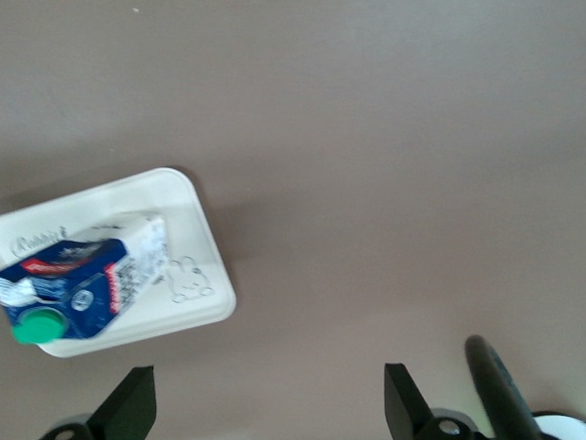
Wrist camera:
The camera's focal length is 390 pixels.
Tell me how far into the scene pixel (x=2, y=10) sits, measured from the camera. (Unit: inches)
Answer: Measured from the camera, pixel (x=2, y=10) is 17.1 inches away.
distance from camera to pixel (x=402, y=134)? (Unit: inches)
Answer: Relative to the camera, pixel (x=402, y=134) sits at a depth of 17.9 inches.
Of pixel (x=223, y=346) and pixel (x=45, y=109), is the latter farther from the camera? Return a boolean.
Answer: False
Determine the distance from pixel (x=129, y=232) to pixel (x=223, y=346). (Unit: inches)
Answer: Pixel (x=223, y=346) lies at a distance from pixel (x=129, y=232) of about 9.1 inches.
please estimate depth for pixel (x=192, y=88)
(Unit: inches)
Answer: The camera sees pixel (x=192, y=88) at a depth of 17.7 inches.
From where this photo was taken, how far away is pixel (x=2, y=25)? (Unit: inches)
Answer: Measured from the camera, pixel (x=2, y=25) is 17.2 inches away.
